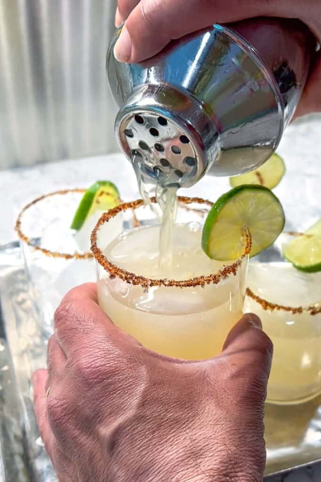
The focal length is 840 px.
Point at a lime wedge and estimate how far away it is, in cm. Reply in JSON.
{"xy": [242, 218], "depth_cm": 46.9}
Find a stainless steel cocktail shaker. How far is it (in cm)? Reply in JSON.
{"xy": [212, 98], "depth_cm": 42.1}
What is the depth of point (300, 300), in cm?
52.7
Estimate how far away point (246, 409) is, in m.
0.41
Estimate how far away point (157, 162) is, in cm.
44.4
